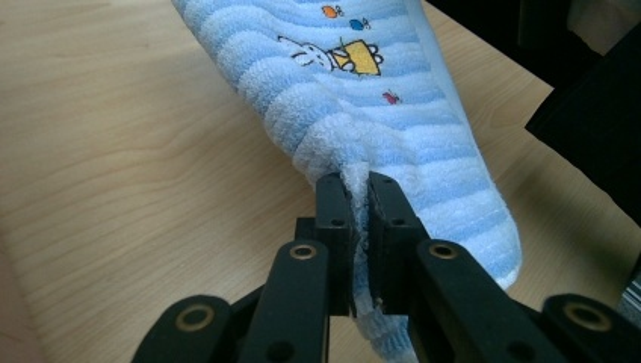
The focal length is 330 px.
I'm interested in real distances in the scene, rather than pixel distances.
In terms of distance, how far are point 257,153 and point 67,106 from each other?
0.12 m

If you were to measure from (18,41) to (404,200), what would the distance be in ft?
0.95

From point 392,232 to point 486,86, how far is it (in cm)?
28.8

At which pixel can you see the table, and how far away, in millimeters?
(136, 174), 188 millimeters

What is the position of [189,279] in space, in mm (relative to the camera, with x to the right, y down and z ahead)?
(-65, 48, 162)

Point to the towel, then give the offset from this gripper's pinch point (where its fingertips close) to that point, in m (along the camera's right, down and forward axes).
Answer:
(392,129), offset (0.023, -0.031, 0.036)

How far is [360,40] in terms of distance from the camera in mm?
179

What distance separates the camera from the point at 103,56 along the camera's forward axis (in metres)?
0.23

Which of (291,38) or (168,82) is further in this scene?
(168,82)

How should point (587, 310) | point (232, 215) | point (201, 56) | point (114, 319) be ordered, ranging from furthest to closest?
point (201, 56)
point (232, 215)
point (114, 319)
point (587, 310)

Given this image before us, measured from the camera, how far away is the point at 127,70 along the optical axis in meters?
0.23

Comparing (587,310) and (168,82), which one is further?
(168,82)

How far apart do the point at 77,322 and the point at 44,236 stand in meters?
0.05

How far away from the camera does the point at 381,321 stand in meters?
0.10

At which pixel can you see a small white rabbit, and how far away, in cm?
(301, 50), 16.2 cm

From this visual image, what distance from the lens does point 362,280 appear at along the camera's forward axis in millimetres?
96

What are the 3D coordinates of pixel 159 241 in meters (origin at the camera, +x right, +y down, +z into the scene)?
(-0.084, 0.031, 0.169)

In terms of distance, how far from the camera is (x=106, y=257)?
16.0 centimetres

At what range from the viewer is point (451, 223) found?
0.13 meters

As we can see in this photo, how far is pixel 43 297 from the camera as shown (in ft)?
0.48
